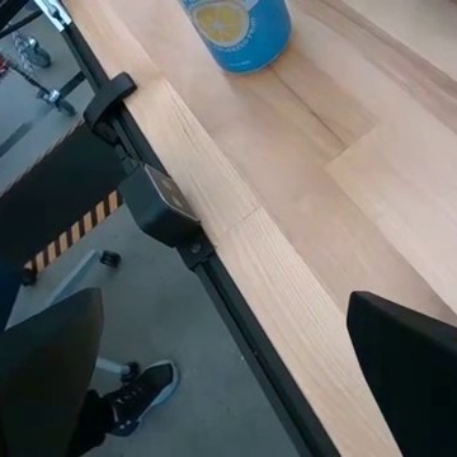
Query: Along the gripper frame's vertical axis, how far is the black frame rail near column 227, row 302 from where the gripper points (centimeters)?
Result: 9.1 cm down
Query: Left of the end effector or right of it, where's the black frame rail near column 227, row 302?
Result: right
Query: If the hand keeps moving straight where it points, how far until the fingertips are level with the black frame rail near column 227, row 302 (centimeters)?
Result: 15.2 cm
